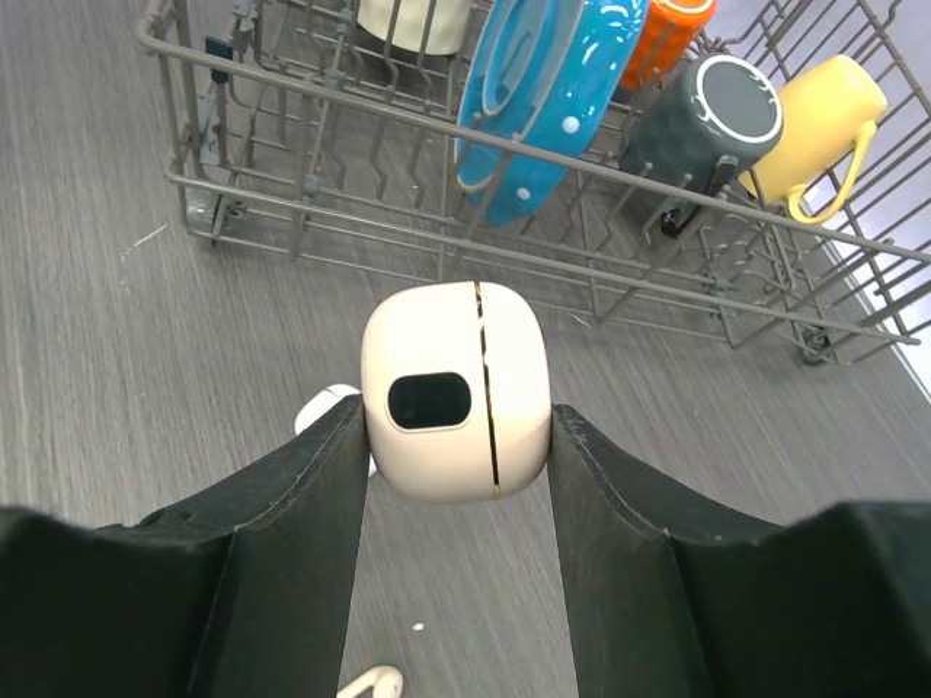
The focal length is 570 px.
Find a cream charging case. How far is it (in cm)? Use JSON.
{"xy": [454, 352], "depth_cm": 12.8}
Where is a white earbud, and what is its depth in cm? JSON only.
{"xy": [386, 676], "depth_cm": 27.2}
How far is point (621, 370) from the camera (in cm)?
41.7
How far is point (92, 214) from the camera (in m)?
0.342
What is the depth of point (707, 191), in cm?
39.7
